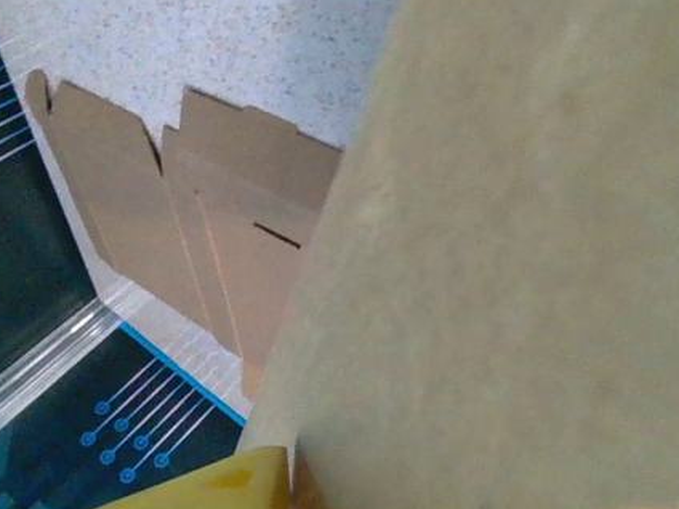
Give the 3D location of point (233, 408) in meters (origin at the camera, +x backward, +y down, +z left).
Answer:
(-0.822, 0.202, 0.139)

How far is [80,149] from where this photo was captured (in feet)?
1.685

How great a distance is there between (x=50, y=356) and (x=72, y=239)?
0.174m

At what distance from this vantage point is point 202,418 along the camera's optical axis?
826mm

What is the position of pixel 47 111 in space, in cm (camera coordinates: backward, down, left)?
(-52.2, -12.1, 24.6)

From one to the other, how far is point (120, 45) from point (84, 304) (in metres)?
0.556

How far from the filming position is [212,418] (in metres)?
0.827

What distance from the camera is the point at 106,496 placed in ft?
2.485

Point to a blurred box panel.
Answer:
[574,208]

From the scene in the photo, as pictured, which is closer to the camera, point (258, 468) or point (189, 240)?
point (258, 468)

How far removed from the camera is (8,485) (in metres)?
0.755

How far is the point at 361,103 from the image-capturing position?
0.293 meters

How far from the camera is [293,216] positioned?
366mm

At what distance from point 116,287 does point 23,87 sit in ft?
0.915

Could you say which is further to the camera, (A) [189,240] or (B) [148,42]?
(A) [189,240]

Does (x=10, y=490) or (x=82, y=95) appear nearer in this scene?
(x=82, y=95)

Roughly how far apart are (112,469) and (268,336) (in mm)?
404

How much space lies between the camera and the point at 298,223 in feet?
1.204
